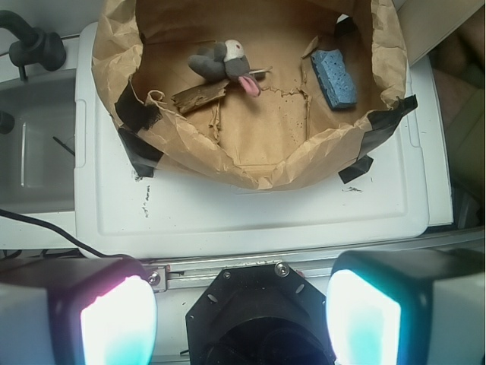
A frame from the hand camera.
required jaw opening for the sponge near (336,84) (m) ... 0.030
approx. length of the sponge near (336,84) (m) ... 0.066
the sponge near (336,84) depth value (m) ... 0.262
